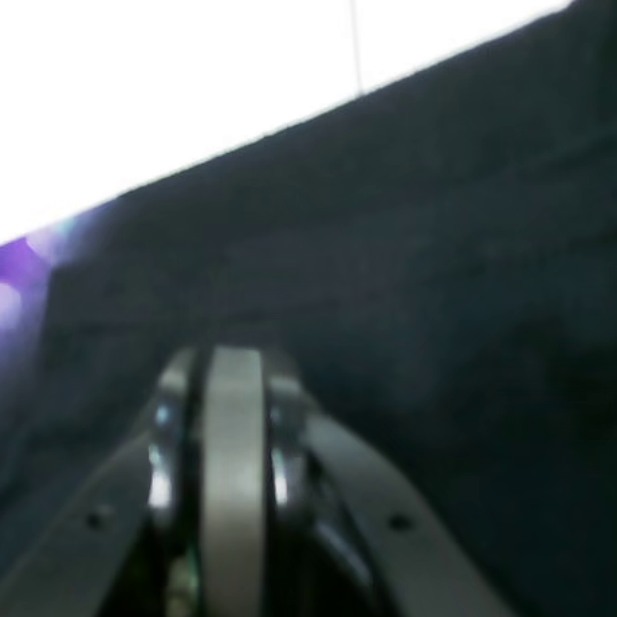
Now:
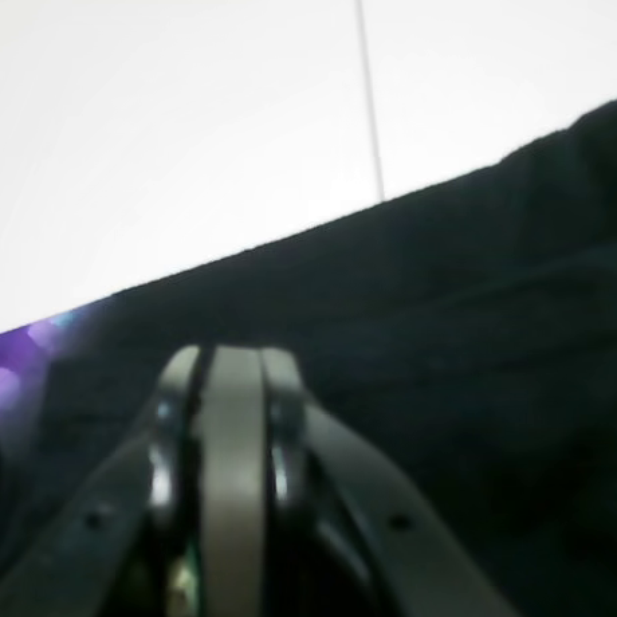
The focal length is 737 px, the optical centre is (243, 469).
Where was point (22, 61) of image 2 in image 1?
out of view
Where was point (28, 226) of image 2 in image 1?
[3, 152]
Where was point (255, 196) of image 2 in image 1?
[235, 114]
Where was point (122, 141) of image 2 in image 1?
[99, 58]
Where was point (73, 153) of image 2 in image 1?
[48, 73]
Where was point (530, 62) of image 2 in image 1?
out of view
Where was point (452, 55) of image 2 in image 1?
out of view
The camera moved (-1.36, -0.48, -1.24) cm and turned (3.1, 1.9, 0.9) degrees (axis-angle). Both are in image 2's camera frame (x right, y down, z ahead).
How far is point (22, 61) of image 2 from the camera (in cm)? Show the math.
Same point in image 1: out of view, so can't triangulate
Depth by eye ≈ 26.5 cm
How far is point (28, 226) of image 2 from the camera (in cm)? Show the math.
Same point in image 1: (3, 152)
Lens distortion: small
Without the rotation = (3, 152) rotated by (-3.1, -1.9, -0.9) degrees = (-23, 199)
Shift in x = -23 - 28 = -51 px
Pixels from centre = -23 - 243 = -266 px
Depth = (focal length · move right - pixels from centre · move ahead) / shift = (737 · (-1.36) - (-266) · (-1.24)) / (-51) = (-1002.32 - 329.84) / (-51) = -1332.16 / (-51) = 26.1 cm
